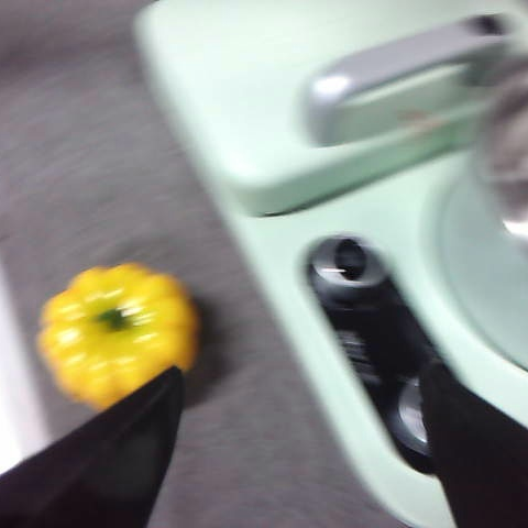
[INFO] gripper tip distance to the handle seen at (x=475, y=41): 22.9 centimetres
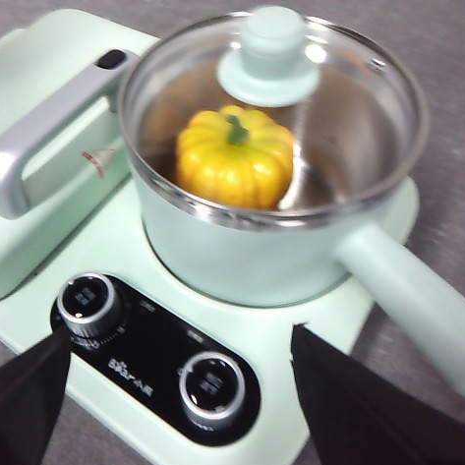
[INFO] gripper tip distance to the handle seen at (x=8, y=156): 18.0 centimetres
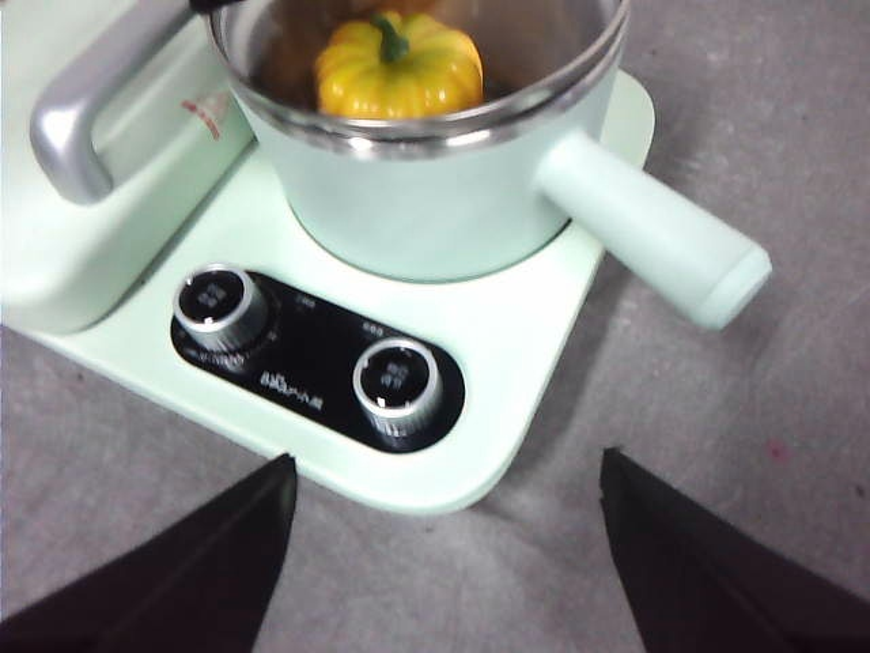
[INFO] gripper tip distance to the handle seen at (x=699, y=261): 11.7 centimetres
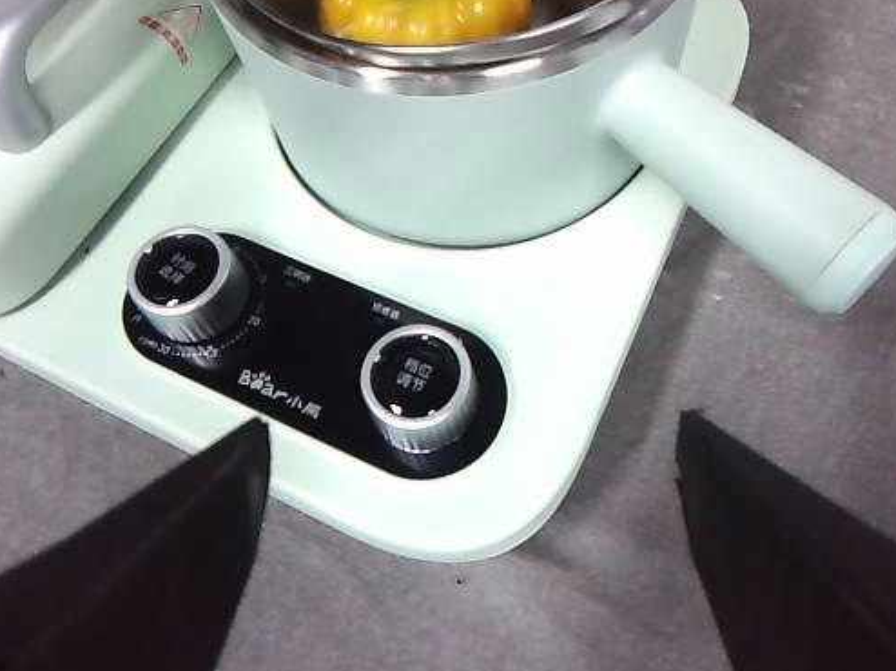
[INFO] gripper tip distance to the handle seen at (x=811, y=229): 11.8 centimetres
